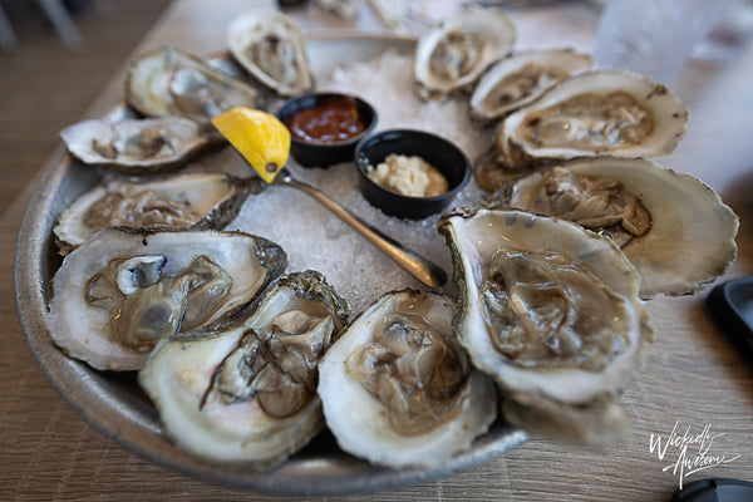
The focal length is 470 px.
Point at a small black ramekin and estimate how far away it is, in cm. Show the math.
Position in the image: (409, 148)
Edges: (355, 165), (469, 175)
Apparent span = √((469 - 355)² + (175 - 165)²) = 114 px
True span ≈ 6.5 cm
Depth = focal length · true span / apparent span = 470 · 6.5 / 114 = 26.8 cm
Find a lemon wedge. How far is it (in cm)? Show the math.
Position in the image: (256, 138)
Edges: (226, 111), (284, 165)
Apparent span = √((284 - 226)² + (165 - 111)²) = 79 px
True span ≈ 4.2 cm
Depth = focal length · true span / apparent span = 470 · 4.2 / 79 = 25.0 cm
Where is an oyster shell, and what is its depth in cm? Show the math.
Position in the image: (639, 217)
Edges: (516, 180), (734, 252)
Apparent span = √((734 - 516)² + (252 - 180)²) = 230 px
True span ≈ 10.4 cm
Depth = focal length · true span / apparent span = 470 · 10.4 / 230 = 21.3 cm
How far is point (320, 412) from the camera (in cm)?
16.8
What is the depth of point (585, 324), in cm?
17.6
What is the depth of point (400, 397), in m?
0.171
